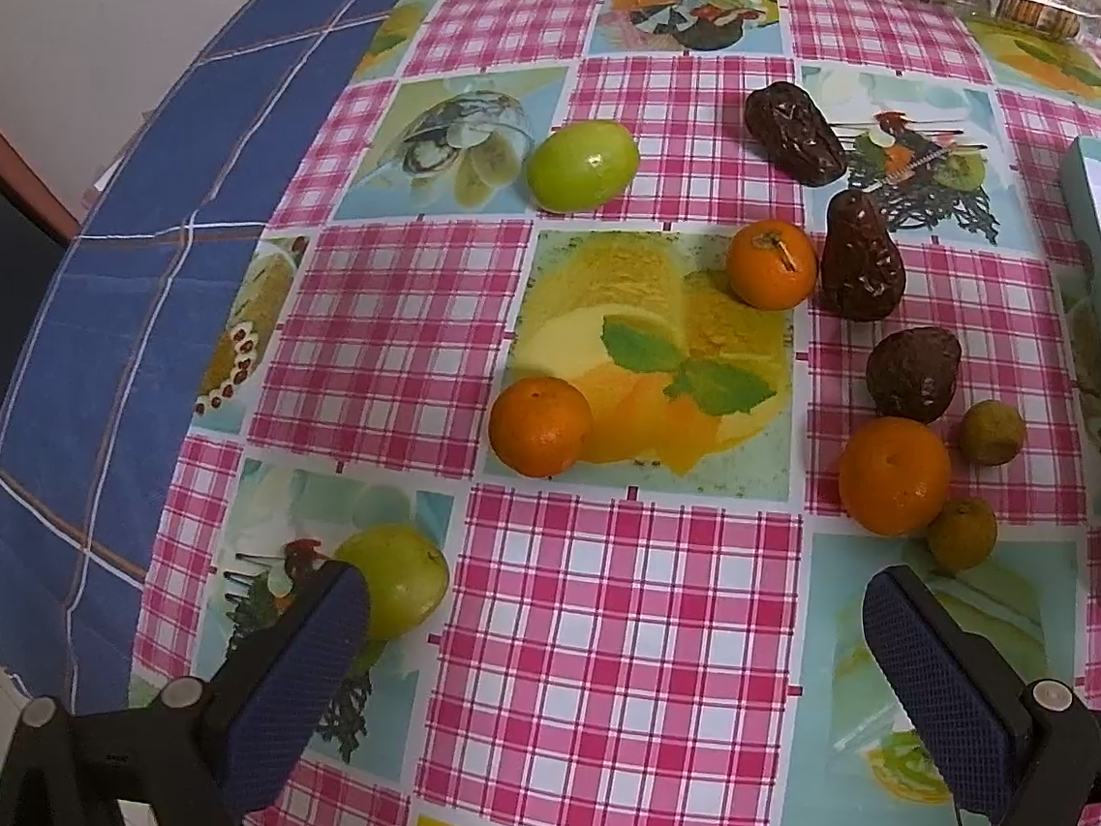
estimated width of the green fruit at pixel <582, 166>: 4.9 centimetres
range to the green fruit at pixel <582, 166>: 23.4 centimetres
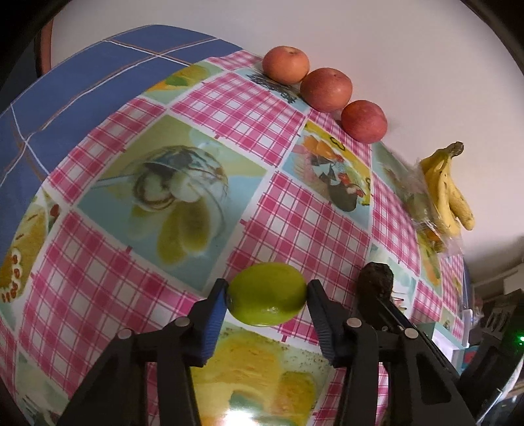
range to the green fruit at pixel <266, 295>: 10.0 centimetres
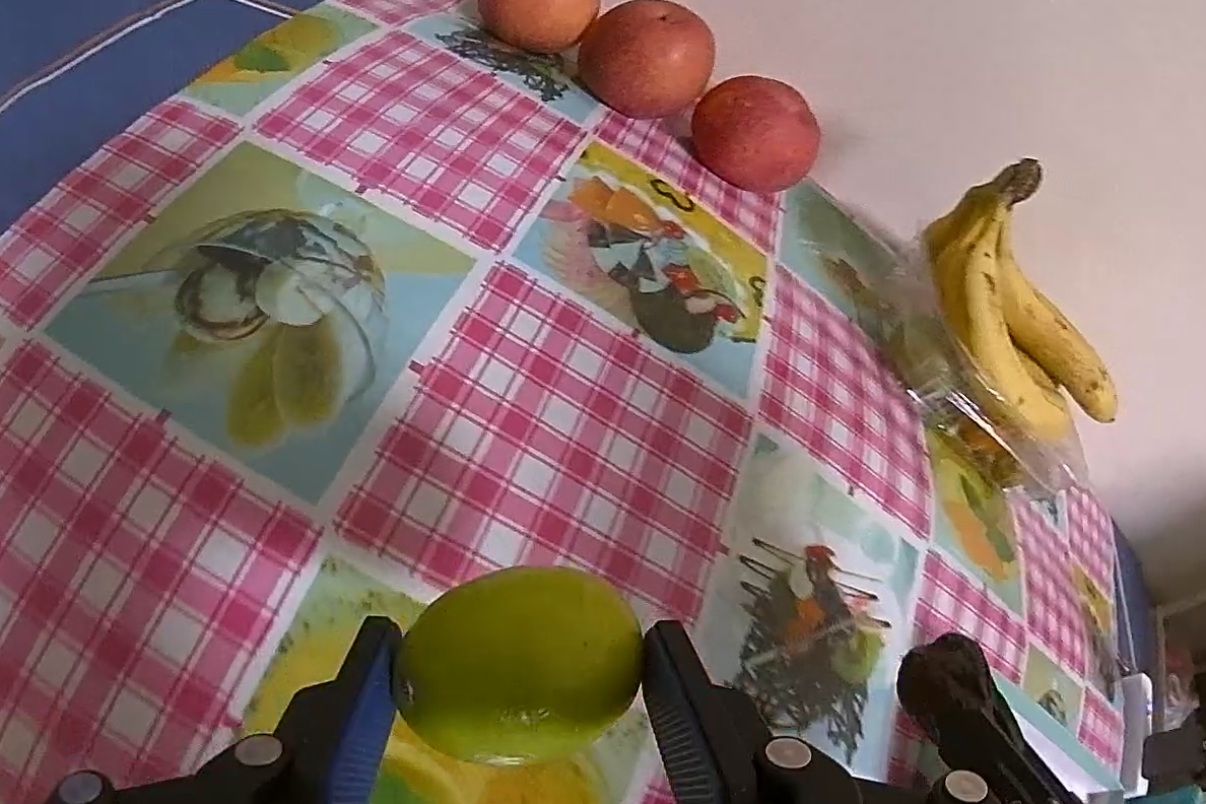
range to the green fruit at pixel <518, 663>: 9.8 centimetres
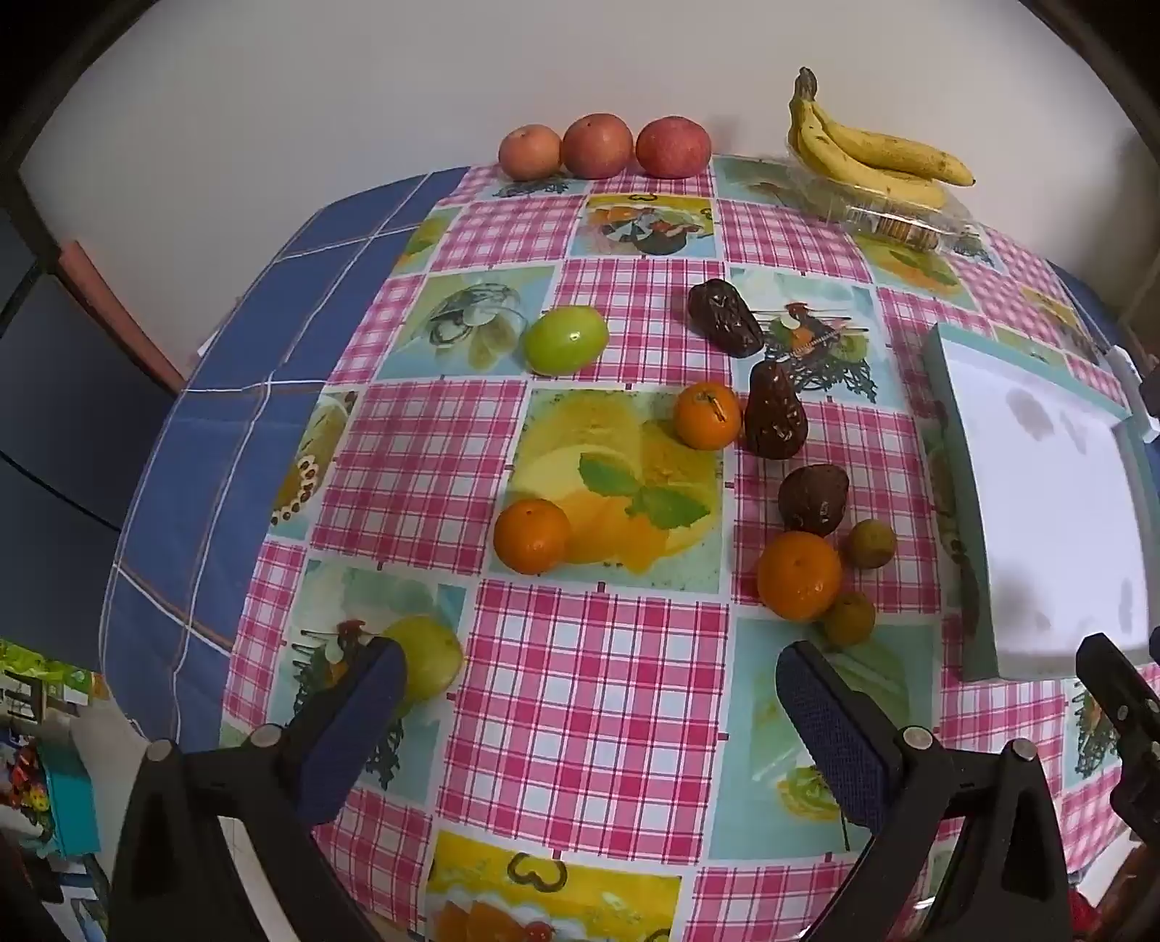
range to the orange at pixel <799, 567>: 16.8 centimetres
